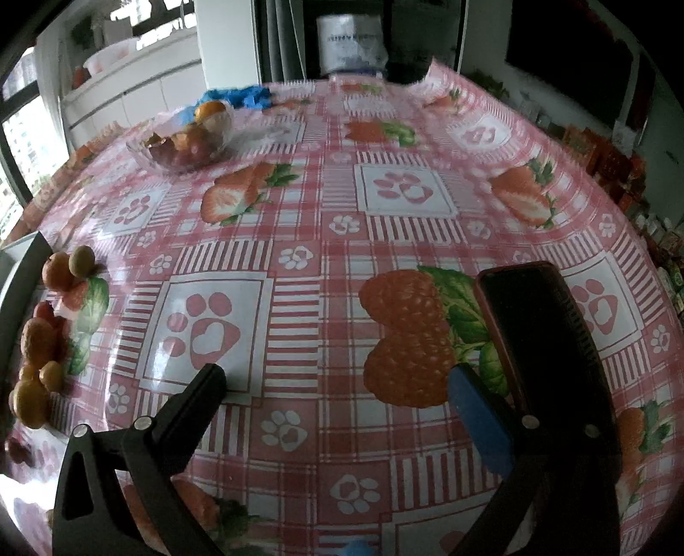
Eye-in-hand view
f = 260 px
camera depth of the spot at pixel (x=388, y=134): 26 centimeters
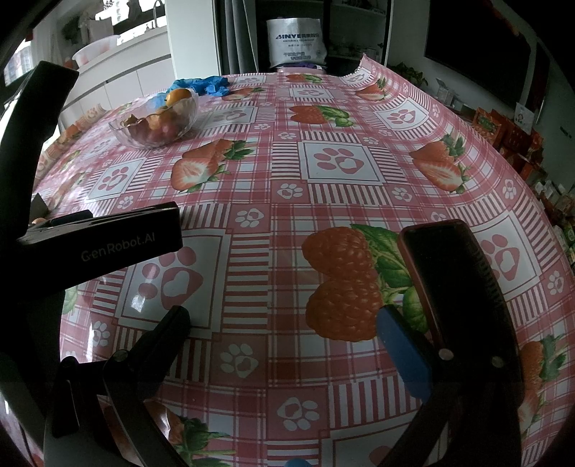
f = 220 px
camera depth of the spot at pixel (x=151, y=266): 13 centimeters
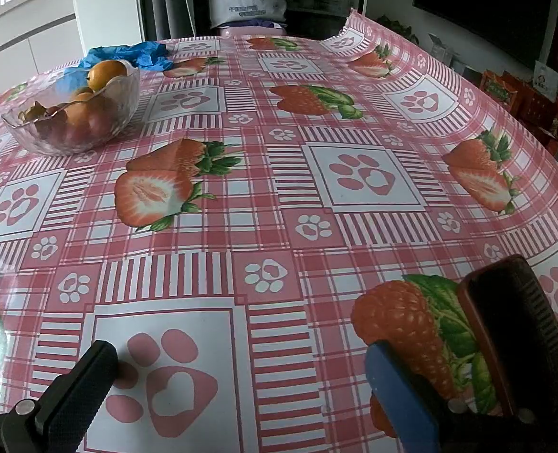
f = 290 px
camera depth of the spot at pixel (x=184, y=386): 10 centimeters
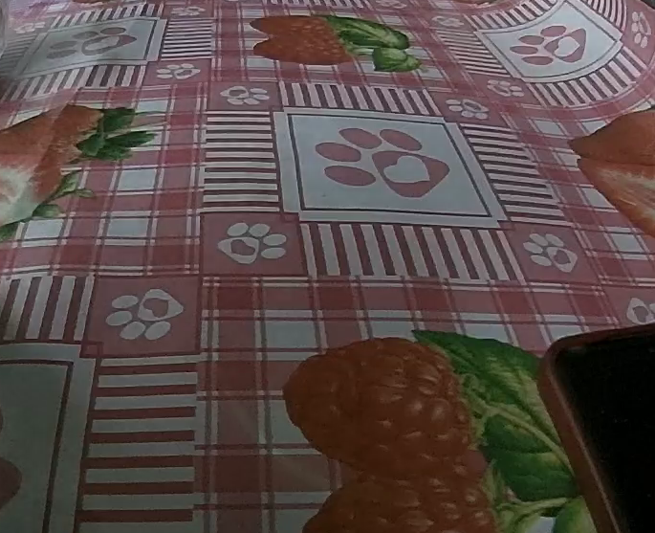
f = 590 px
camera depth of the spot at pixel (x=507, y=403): 14 centimeters
